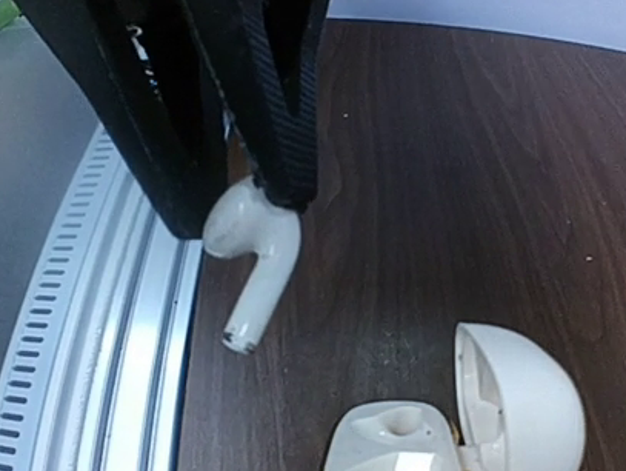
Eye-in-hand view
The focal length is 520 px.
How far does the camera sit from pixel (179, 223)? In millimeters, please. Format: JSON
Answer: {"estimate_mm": 94}
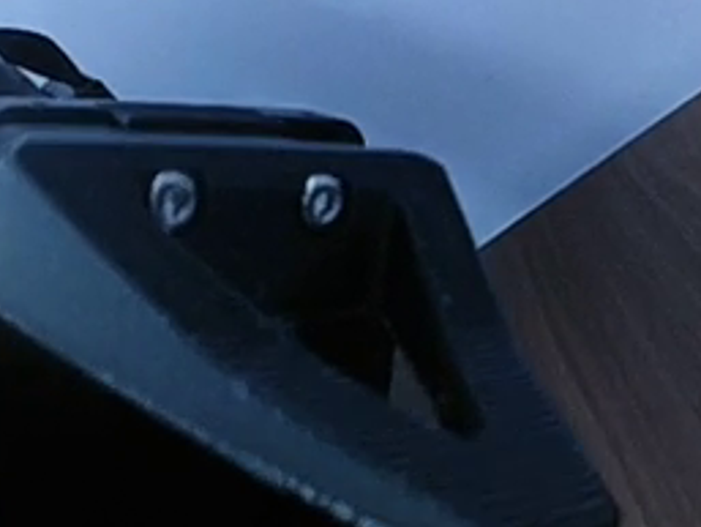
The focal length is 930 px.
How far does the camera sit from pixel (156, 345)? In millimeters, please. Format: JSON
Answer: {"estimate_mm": 90}
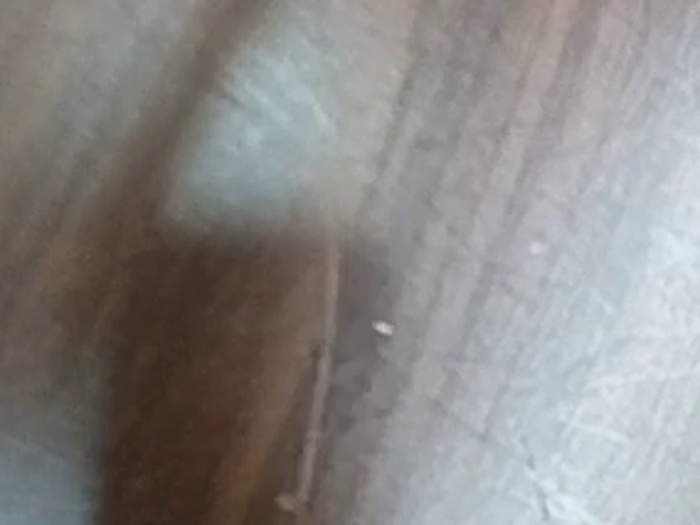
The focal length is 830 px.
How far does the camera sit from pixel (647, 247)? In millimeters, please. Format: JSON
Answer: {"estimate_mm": 110}
